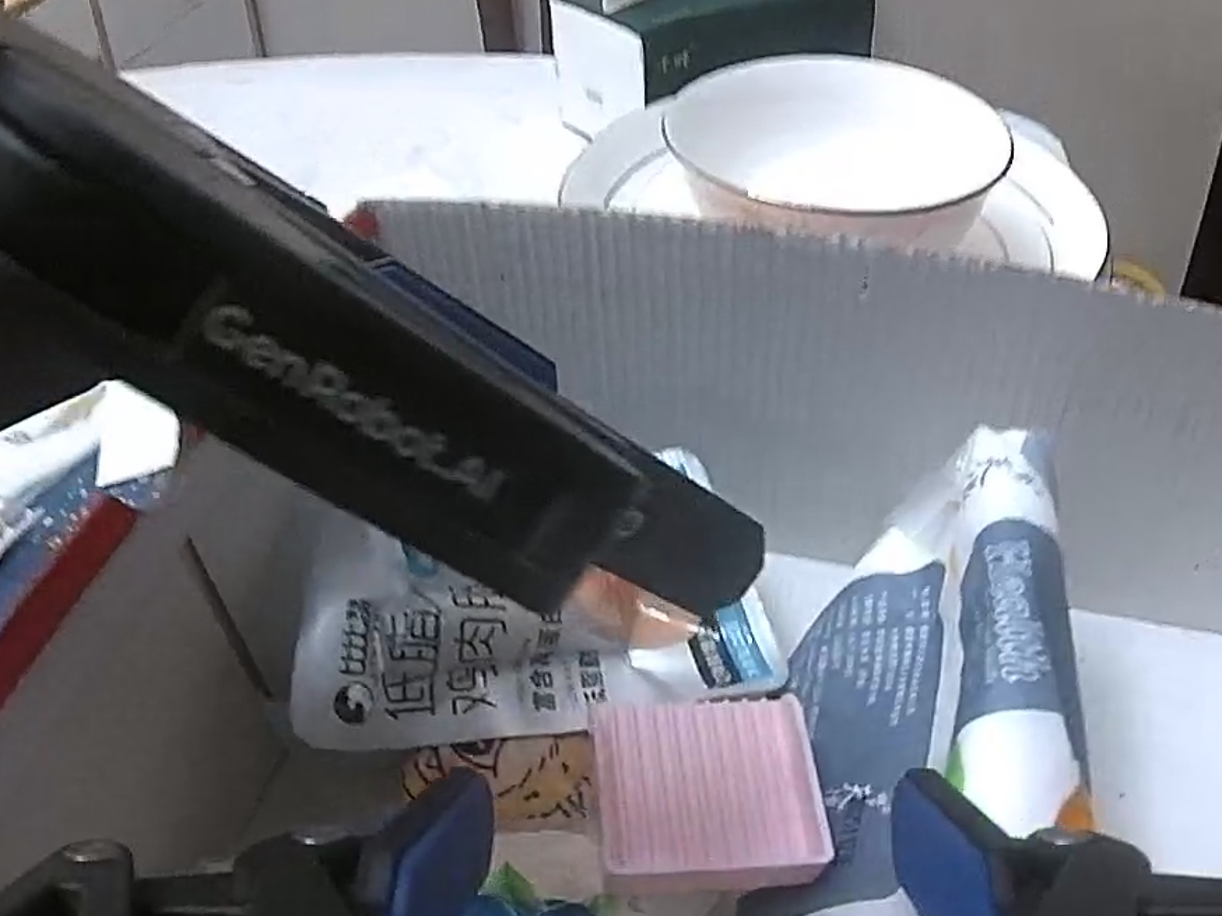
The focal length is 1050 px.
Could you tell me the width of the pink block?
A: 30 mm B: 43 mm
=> B
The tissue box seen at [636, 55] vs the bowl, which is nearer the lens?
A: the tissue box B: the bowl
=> B
